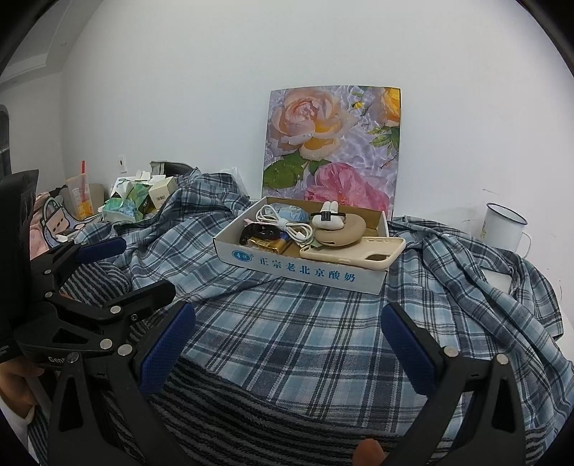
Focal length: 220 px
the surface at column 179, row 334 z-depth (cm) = 8.6
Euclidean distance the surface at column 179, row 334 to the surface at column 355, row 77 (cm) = 51.8
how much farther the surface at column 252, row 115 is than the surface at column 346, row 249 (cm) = 19.3
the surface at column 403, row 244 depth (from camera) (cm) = 24.4
